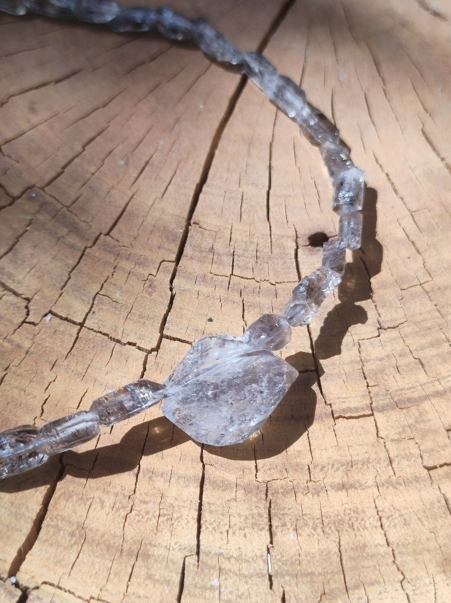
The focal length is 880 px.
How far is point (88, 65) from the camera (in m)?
0.200
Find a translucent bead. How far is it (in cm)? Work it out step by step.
Pixel: (127, 401)
Edge pixels: (97, 413), (163, 387)
Apparent size = √((163 - 97)² + (413 - 387)²) = 71 px
Real size ≈ 1.3 cm
Distance = focal length × real size / apparent size = 880 × 1.3 / 71 = 16.1 cm
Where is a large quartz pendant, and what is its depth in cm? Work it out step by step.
Pixel: (225, 389)
Edge pixels: (164, 413), (289, 365)
Apparent size = √((289 - 164)² + (413 - 365)²) = 134 px
Real size ≈ 2.4 cm
Distance = focal length × real size / apparent size = 880 × 2.4 / 134 = 15.8 cm
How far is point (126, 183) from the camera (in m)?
0.189
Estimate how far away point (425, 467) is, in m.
0.154
